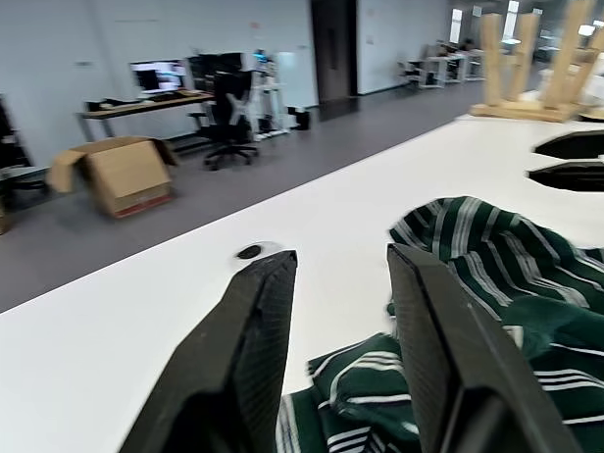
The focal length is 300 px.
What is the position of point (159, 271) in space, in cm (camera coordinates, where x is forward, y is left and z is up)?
(39.2, 18.6, -5.9)

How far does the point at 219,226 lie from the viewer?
0.482 m

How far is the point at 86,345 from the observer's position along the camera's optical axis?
0.293m

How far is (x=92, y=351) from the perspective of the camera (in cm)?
28.5

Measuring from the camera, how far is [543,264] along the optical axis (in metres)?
0.264

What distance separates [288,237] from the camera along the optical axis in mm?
428

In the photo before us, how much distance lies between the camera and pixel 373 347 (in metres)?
0.218

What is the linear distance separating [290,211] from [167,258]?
20.0cm

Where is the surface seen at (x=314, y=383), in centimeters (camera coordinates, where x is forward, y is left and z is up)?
(20.1, -0.9, -11.0)

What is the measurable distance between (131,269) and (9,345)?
13.8 centimetres

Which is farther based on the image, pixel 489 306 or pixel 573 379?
pixel 489 306

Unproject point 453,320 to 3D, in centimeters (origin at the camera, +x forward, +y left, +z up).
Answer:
(5.8, -3.1, -1.9)

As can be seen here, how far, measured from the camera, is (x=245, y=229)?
463 mm

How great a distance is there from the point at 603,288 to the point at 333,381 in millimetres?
245

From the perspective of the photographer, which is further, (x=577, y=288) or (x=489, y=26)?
(x=489, y=26)

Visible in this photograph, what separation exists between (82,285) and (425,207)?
0.428 metres

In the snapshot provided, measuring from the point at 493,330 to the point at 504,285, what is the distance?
0.248 meters

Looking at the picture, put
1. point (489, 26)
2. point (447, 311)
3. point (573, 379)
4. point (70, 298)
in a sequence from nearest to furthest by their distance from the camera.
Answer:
point (447, 311)
point (573, 379)
point (70, 298)
point (489, 26)

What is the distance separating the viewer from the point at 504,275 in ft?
0.866

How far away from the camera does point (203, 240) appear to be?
445 millimetres

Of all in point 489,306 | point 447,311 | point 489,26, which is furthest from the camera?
point 489,26

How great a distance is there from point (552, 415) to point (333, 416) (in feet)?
0.527

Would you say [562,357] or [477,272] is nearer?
[562,357]
